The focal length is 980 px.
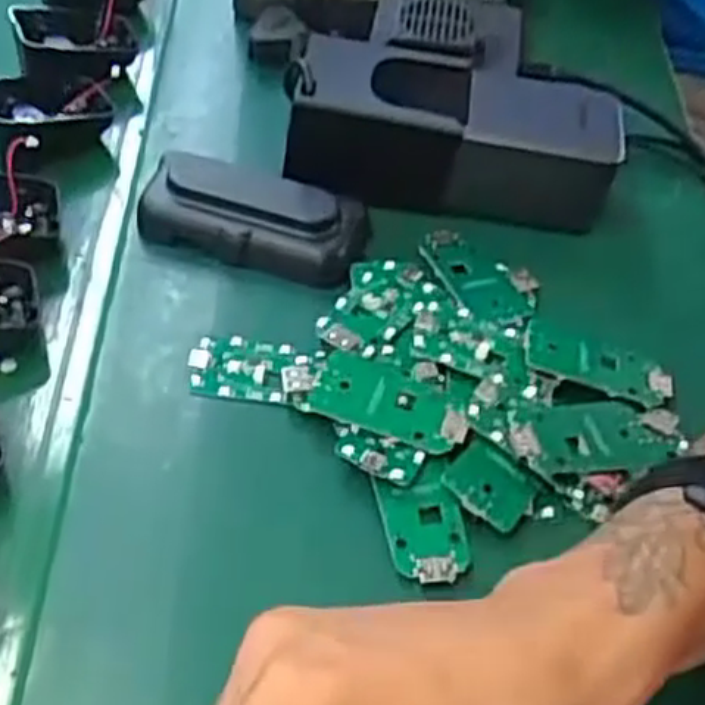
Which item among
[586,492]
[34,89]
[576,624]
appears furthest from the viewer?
[34,89]

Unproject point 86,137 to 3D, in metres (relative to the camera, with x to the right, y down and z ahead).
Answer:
(-0.142, -0.115, 0.509)

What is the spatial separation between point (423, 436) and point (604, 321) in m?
0.125

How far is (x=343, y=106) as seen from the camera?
46.4 cm

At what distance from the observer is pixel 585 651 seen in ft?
0.869

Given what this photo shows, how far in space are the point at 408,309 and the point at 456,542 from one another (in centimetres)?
11.2

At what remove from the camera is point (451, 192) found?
491 mm

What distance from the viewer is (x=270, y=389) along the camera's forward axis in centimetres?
41.8

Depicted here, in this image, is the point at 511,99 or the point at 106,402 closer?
the point at 106,402

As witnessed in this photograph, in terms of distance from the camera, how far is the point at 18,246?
0.441 meters

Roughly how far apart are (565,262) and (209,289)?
6.99 inches

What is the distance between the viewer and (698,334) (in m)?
0.484

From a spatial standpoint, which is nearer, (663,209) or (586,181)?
(586,181)

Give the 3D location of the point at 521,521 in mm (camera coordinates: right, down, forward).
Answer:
(64, 65, 391)

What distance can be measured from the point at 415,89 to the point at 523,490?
20.3 centimetres

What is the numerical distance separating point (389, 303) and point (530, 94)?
14.1cm

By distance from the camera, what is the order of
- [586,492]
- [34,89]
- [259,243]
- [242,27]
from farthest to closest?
[242,27], [34,89], [259,243], [586,492]

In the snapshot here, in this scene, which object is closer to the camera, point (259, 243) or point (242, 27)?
point (259, 243)

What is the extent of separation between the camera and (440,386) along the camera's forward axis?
0.420 meters

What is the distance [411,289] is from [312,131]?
0.301 ft

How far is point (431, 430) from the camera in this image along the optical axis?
0.400 m

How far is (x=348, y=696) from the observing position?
0.752 feet

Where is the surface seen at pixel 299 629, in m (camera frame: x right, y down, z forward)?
(-0.014, 0.071, 0.252)
